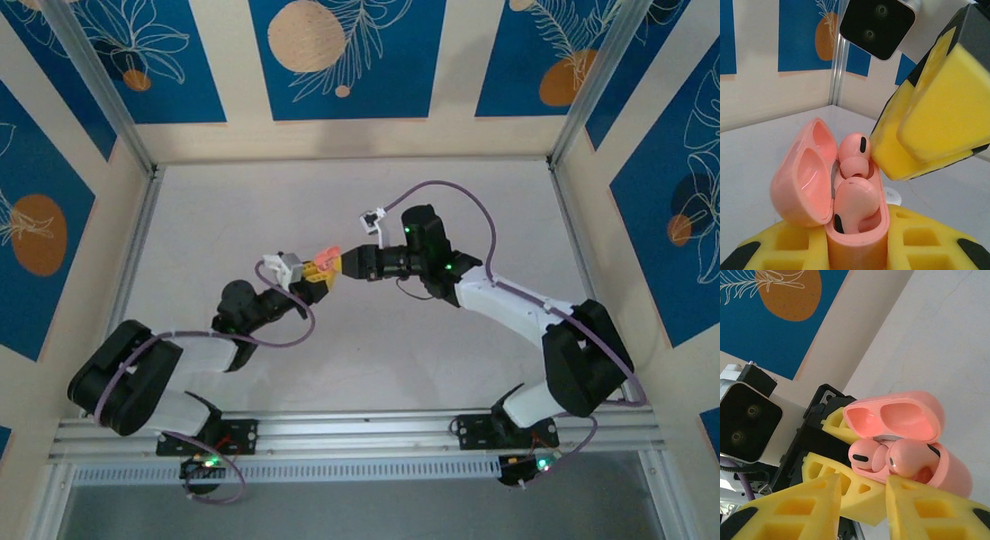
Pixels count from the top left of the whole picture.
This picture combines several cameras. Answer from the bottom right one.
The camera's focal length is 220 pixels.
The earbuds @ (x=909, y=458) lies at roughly 8.3 cm from the camera.
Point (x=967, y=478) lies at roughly 8.5 cm from the camera.
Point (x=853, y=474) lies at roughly 11.7 cm from the camera.
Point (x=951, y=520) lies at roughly 5.7 cm from the camera.
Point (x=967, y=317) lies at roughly 35.6 cm from the camera.
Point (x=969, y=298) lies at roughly 36.5 cm from the camera.
